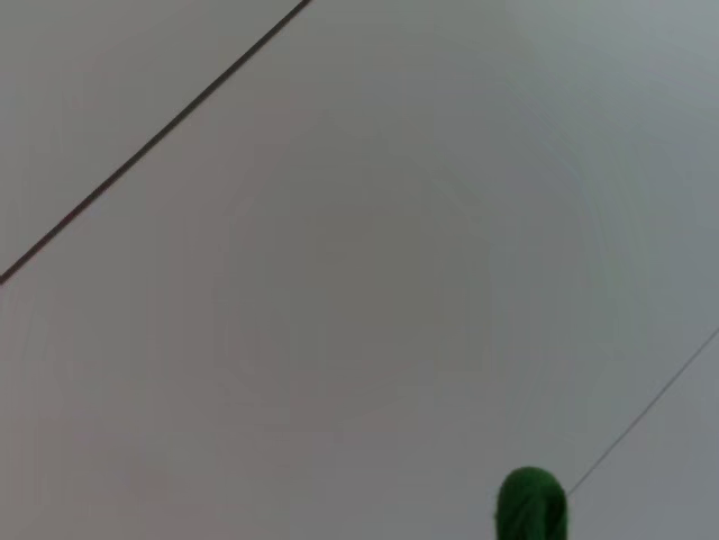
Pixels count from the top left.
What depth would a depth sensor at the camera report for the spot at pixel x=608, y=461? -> Roughly 47 cm from the viewpoint.
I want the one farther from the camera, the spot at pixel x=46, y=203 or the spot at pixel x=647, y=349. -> The spot at pixel x=647, y=349 is farther.
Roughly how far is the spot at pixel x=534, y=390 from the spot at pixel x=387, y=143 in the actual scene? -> About 19 cm, straight-line.
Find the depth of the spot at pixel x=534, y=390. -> About 42 cm.
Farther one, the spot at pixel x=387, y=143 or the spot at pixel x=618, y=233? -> The spot at pixel x=618, y=233 lies farther out.
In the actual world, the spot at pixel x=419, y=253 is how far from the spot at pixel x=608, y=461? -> Around 22 cm, point to point.
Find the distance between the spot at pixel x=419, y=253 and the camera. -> Looks like 35 cm.
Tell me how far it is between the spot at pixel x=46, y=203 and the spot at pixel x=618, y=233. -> Around 32 cm.
